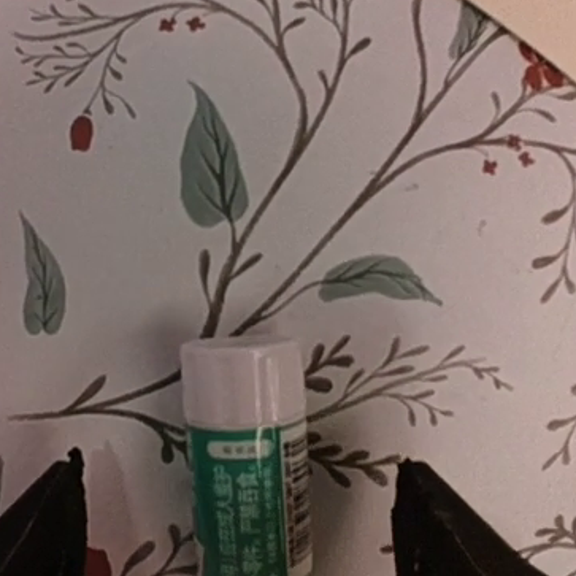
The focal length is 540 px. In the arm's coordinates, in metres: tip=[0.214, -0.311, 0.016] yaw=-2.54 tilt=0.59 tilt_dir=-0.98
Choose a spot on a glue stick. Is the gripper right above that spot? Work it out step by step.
Glue stick: at (243, 438)
Where the gripper would land: (240, 490)
Offset right in the picture: about 0.000 m
Offset up in the picture: about 0.013 m
Picture right, in the arm's axes = (cos(yaw), sin(yaw)) = (cos(-2.54), sin(-2.54)) = (-0.824, -0.566)
Picture up, in the arm's axes = (-sin(yaw), cos(yaw)) = (0.566, -0.824)
Move = offset right * picture right + offset up * picture up = 0.000 * (-0.824, -0.566) + 0.013 * (0.566, -0.824) = (0.007, -0.011) m
New position = tip + move = (0.214, -0.311) + (0.007, -0.011) = (0.221, -0.322) m
Length of the move = sqrt(0.007^2 + (-0.011)^2) = 0.013 m
Lined up (within 0.02 m)? 0.013 < 0.02, so yes
